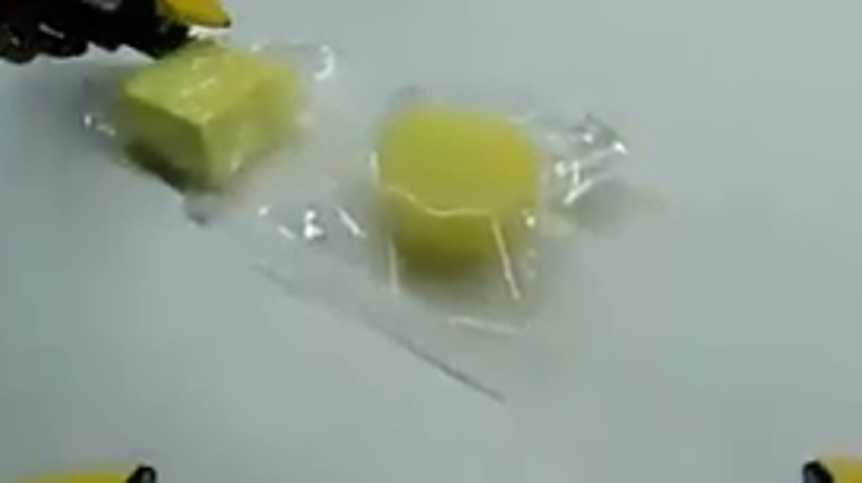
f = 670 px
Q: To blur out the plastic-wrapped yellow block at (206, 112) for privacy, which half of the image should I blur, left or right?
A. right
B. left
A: B.
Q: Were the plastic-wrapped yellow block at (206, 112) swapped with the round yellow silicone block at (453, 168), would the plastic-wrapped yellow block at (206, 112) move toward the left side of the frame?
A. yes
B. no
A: B.
